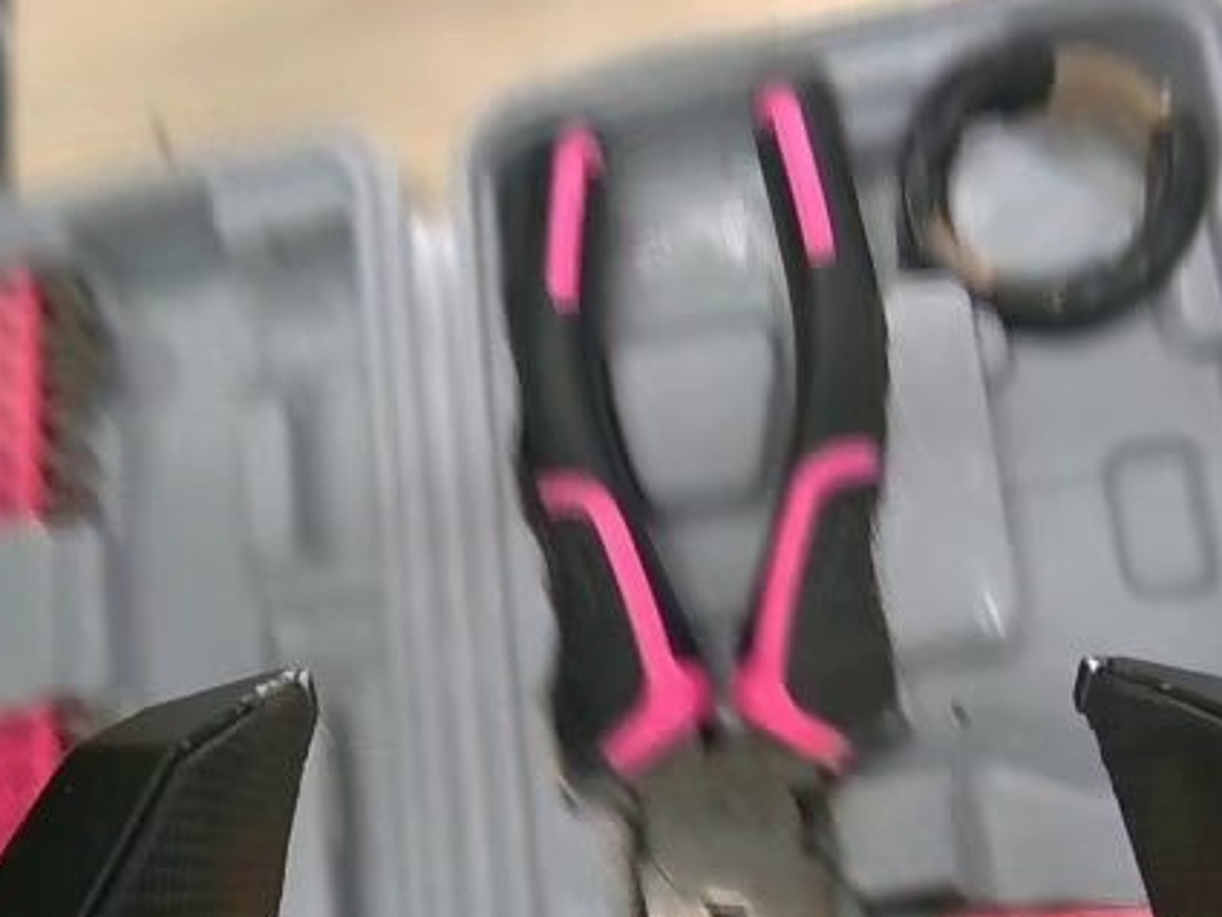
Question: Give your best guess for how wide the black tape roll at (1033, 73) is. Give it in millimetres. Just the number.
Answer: 45

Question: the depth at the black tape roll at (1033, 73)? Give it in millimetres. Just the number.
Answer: 173

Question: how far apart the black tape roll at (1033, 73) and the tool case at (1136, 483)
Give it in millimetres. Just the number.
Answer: 65

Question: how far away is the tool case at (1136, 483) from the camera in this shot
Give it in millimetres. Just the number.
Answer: 165

